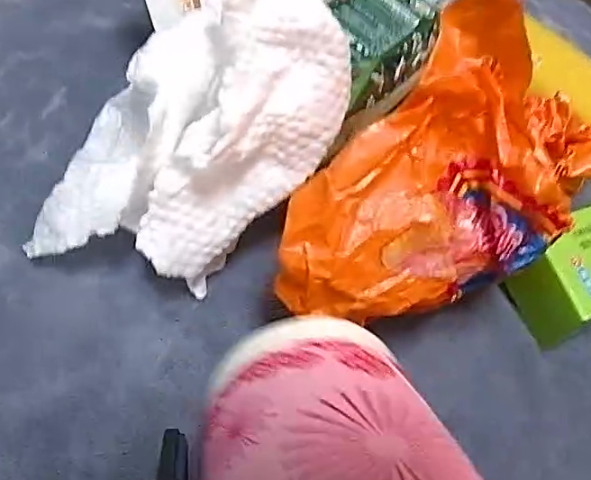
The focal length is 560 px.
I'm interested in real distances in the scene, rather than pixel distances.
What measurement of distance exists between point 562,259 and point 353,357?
0.10 meters

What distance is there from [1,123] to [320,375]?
0.19 metres

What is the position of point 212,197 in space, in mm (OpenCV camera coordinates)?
(-25, -13, 166)

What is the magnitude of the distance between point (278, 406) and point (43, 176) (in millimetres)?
146

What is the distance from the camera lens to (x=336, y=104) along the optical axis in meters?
0.17

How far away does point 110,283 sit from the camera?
17.5cm

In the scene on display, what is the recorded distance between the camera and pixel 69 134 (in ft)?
0.70

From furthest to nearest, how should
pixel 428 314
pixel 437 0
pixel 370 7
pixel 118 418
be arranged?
pixel 437 0 → pixel 370 7 → pixel 428 314 → pixel 118 418

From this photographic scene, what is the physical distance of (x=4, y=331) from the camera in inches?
6.19

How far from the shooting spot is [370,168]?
0.14m

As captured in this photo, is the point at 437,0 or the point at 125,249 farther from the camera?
the point at 437,0

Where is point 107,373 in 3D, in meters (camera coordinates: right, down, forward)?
(-0.056, 0.040, 0.156)

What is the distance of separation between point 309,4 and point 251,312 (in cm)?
9.8

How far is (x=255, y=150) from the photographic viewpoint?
164 mm

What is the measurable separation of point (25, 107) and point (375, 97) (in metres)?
0.15

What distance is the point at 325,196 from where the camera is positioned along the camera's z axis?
0.14 m

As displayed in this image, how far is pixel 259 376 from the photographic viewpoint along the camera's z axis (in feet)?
0.37

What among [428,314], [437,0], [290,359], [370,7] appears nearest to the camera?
[290,359]

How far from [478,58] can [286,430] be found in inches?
4.38

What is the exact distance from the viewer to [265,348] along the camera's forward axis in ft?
0.40

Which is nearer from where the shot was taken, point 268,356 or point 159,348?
point 268,356

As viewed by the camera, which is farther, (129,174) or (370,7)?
(370,7)

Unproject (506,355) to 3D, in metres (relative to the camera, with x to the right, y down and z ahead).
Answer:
(0.077, 0.039, 0.186)
